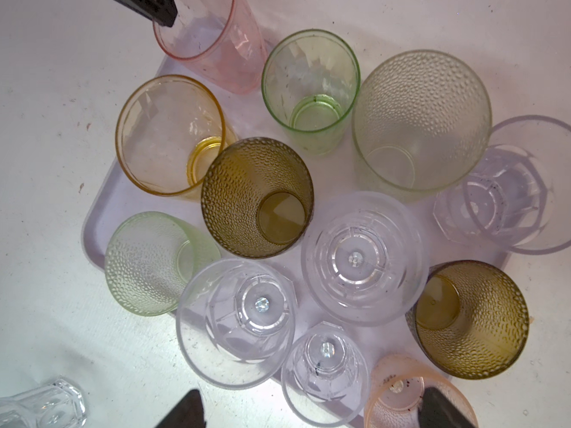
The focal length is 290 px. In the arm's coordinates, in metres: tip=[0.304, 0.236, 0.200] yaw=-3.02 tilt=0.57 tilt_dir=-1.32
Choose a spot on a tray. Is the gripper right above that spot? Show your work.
Tray: pixel (120, 201)
Spot straight below the gripper: (327, 317)
Error right in the picture: about -0.223 m
Error up in the picture: about 0.110 m
Picture right, in the arm's axes = (cos(yaw), sin(yaw)) = (cos(-3.02), sin(-3.02)) = (-0.993, -0.121)
Picture up, in the arm's axes = (-sin(yaw), cos(yaw)) = (0.121, -0.993)
Move = error right * picture right + error up * picture up = -0.223 * (-0.993, -0.121) + 0.110 * (0.121, -0.993) = (0.235, -0.082) m
New position = tip + move = (0.304, 0.236) + (0.235, -0.082) = (0.539, 0.154) m
Length of the move = sqrt(0.235^2 + (-0.082)^2) = 0.249 m
Lined up (within 0.02 m)? 0.249 >= 0.02, so no
